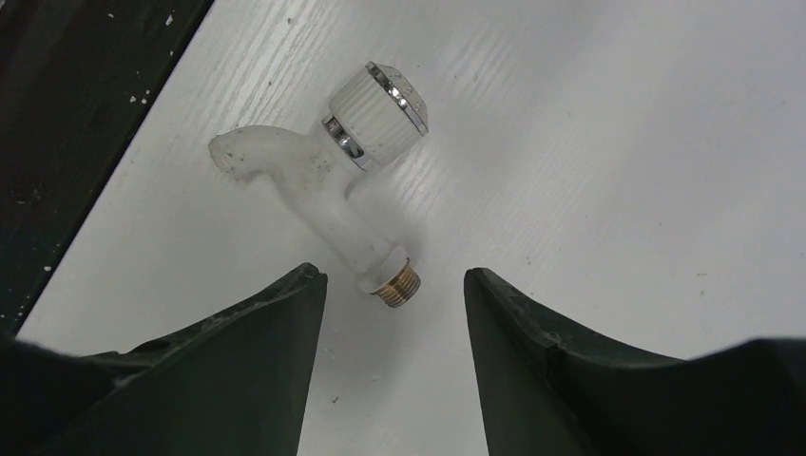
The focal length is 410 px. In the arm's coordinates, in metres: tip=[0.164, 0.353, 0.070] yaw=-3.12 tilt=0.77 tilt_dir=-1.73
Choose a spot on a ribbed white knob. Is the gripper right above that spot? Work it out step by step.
Ribbed white knob: at (378, 111)
Going straight down, the gripper lands at: (382, 259)
Error right in the picture: about -0.004 m
Error up in the picture: about 0.060 m
Picture right, in the arm's axes = (cos(yaw), sin(yaw)) = (cos(-3.12), sin(-3.12)) = (-1.000, -0.022)
Picture up, in the arm's axes = (-sin(yaw), cos(yaw)) = (0.022, -1.000)
Move = error right * picture right + error up * picture up = -0.004 * (-1.000, -0.022) + 0.060 * (0.022, -1.000) = (0.005, -0.060) m
Target = tip + move = (0.164, 0.353) + (0.005, -0.060) = (0.169, 0.293) m
Length of the move = sqrt(0.005^2 + (-0.060)^2) = 0.060 m
Lined up (within 0.02 m)? 0.060 >= 0.02, so no
